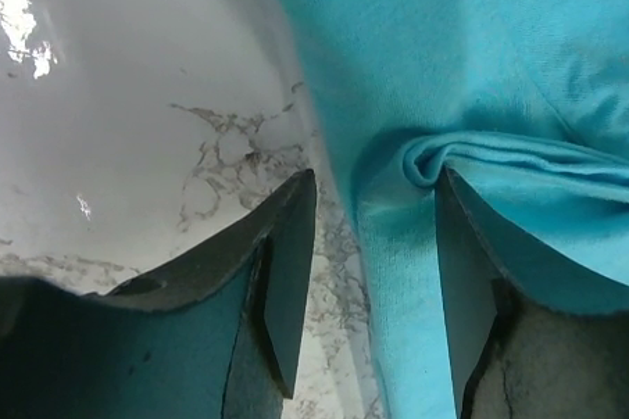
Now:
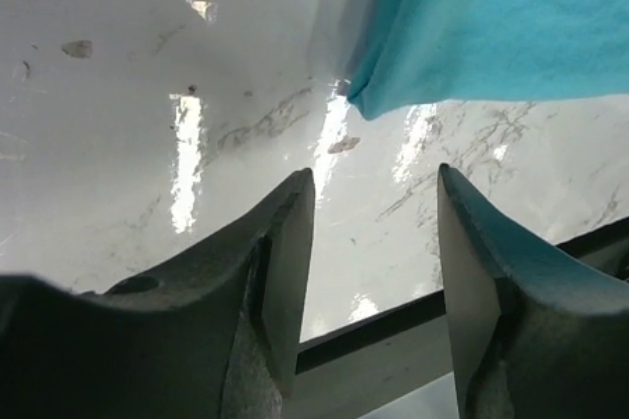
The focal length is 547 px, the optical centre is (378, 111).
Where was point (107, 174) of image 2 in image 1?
out of view
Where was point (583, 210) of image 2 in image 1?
out of view
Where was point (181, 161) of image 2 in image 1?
out of view
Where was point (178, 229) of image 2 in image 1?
out of view
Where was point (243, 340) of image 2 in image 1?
on the gripper
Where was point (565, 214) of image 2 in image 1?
out of view
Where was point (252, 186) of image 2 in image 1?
out of view
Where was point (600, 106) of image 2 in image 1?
out of view
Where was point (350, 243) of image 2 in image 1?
out of view
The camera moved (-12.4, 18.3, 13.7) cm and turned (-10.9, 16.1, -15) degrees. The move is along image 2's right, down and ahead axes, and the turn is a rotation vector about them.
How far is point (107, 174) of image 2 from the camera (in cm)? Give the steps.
Match in image 1: out of view, so can't triangulate
Estimated depth ≈ 13.6 cm
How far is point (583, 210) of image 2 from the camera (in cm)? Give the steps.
Match in image 1: out of view, so can't triangulate
Estimated depth ≈ 34.6 cm
